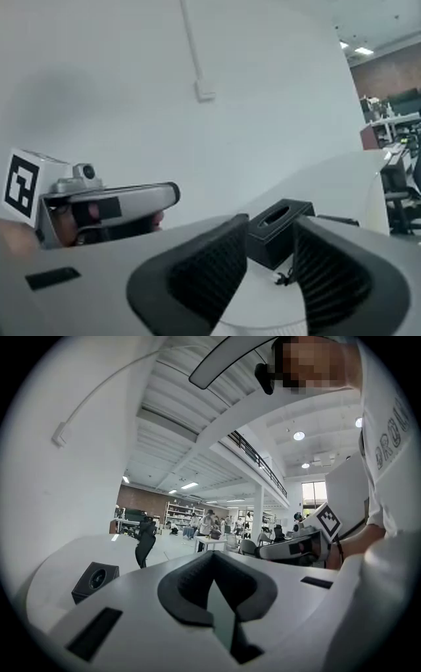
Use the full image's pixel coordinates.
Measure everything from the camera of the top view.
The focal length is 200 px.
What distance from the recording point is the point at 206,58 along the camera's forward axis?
2.911 ft

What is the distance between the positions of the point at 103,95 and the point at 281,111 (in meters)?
0.930

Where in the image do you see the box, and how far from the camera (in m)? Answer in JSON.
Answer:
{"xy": [279, 230], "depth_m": 0.483}

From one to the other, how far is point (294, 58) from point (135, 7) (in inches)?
43.27

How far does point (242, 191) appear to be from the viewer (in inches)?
37.74

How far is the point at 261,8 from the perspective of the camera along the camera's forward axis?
3.528 feet

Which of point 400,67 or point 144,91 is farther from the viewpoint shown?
point 400,67

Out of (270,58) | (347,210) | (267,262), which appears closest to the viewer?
(267,262)

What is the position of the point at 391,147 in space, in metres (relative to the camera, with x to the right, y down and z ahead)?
(1.928, -0.142, 1.573)

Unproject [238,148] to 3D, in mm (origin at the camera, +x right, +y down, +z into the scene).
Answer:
(131, -94, 958)

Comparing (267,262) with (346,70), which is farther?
(346,70)

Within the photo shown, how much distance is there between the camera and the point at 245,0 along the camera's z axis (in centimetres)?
101.1

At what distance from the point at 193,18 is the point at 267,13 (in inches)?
25.15

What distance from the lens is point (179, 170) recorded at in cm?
82.8

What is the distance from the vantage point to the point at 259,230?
0.515 meters

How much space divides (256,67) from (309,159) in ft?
2.303

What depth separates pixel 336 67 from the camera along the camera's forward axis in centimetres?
152.1

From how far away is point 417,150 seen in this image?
2232 mm
